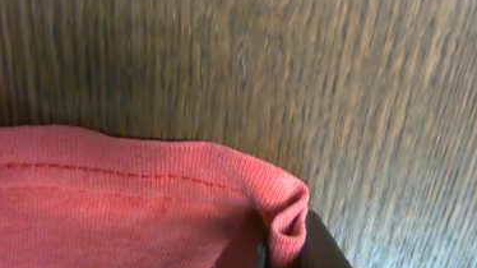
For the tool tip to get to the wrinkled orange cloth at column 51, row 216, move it 5.0 centimetres left, 0.7 centimetres up and 0.3 centimetres back.
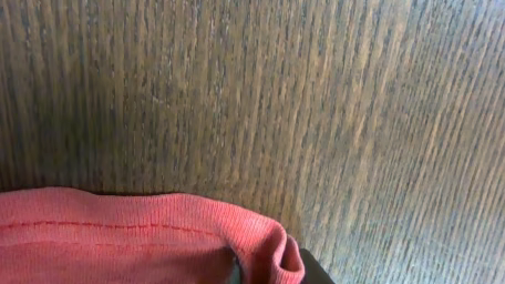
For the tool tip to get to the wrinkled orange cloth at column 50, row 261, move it 5.1 centimetres left, 0.7 centimetres up and 0.6 centimetres back.
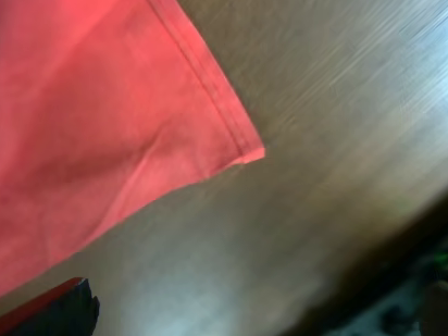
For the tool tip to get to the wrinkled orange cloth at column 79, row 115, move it 11.2 centimetres left, 1.0 centimetres up and 14.2 centimetres forward.
